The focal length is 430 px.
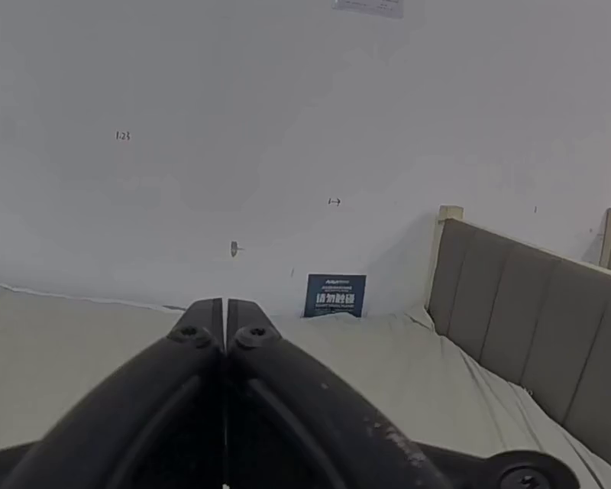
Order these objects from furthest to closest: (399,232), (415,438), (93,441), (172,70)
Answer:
(399,232) → (172,70) → (415,438) → (93,441)

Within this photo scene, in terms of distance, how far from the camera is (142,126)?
1.078 m

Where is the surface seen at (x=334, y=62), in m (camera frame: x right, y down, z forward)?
(0.091, -0.504, 1.143)

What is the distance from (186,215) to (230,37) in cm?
50.9

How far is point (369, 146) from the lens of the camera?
4.011 ft

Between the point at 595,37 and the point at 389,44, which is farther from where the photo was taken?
the point at 595,37

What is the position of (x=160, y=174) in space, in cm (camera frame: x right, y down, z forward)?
(-39.1, -18.1, 112.0)

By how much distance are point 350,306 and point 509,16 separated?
1064 millimetres

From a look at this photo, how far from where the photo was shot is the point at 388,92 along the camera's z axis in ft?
3.928

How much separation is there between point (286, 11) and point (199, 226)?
0.653m

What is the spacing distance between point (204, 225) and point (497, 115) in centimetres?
97.2

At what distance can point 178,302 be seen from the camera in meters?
1.214

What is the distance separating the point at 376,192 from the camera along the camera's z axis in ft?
4.131

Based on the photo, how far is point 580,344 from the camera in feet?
2.211

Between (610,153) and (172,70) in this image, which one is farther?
(610,153)

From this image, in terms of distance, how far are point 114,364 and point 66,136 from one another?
64.5 centimetres

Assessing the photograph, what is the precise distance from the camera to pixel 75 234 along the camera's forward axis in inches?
43.73

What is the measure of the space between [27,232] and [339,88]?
3.262 feet

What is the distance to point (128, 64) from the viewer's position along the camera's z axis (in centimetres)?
102.7

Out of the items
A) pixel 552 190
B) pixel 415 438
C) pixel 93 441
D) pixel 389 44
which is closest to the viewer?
pixel 93 441

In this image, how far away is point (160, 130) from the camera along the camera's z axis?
109.1 centimetres

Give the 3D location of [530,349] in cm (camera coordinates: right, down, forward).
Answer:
(44.3, 23.1, 80.0)

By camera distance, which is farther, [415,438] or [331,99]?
[331,99]
